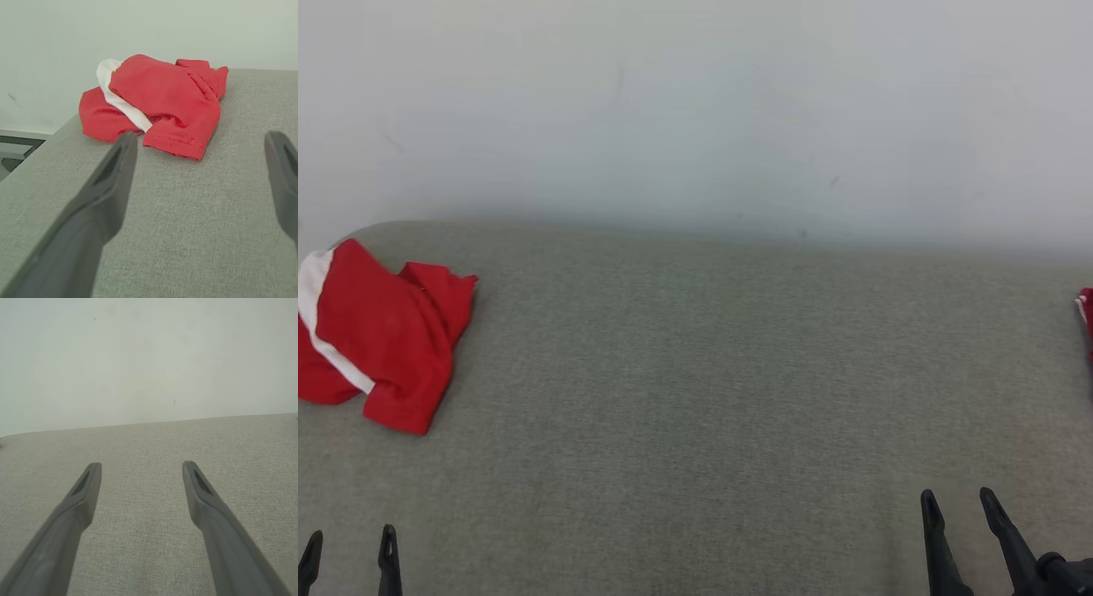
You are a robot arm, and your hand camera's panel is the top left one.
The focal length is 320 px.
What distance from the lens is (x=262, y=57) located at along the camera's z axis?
64.6 centimetres

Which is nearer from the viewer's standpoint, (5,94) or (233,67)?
(233,67)

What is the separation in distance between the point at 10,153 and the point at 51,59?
0.938 ft

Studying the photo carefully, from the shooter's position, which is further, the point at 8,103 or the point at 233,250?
the point at 8,103

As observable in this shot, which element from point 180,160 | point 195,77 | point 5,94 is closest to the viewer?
point 180,160

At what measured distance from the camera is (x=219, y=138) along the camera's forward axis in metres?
0.335

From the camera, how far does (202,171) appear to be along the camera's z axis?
30.1cm

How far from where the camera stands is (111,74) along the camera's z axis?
1.374 feet

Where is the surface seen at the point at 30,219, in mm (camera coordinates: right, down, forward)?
(-103, 63, 302)

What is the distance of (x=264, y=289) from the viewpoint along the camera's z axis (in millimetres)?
207

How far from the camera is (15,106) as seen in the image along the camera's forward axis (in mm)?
963

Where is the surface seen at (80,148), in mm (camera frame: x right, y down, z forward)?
(-77, -2, 380)

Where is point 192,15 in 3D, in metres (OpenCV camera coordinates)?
(0.091, -0.283, 0.655)

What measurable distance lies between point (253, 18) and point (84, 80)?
44.4 centimetres

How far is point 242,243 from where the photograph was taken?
0.770 ft

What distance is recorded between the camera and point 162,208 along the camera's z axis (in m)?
0.276

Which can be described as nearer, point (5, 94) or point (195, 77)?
point (195, 77)

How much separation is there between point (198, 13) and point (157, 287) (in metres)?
0.578

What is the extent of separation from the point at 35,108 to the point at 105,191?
0.917 metres

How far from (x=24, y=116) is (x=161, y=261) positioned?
83.8 centimetres

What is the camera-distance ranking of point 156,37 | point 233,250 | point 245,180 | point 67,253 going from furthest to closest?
point 156,37
point 245,180
point 233,250
point 67,253

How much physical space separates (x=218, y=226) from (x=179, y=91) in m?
0.179

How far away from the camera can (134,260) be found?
0.800 ft
